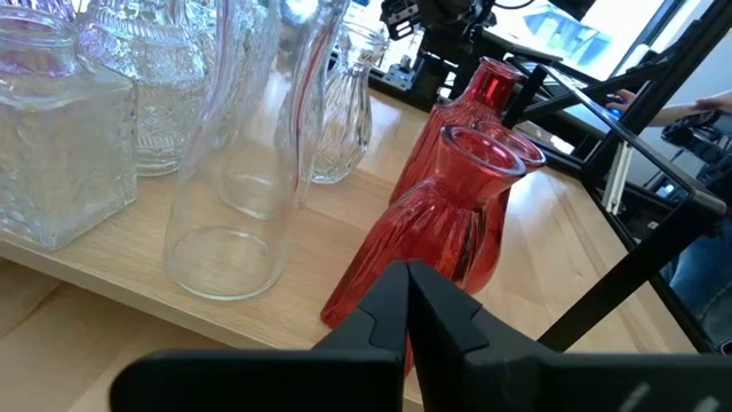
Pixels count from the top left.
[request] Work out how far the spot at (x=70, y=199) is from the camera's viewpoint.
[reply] 19.3 cm.
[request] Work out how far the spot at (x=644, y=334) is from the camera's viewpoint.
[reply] 36.0 cm.
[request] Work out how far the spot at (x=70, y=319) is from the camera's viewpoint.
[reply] 18.8 cm.
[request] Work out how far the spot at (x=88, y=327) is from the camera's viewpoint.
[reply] 18.8 cm.
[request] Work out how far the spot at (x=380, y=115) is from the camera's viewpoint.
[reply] 56.8 cm.
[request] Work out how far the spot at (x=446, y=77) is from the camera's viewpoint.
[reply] 68.2 cm.
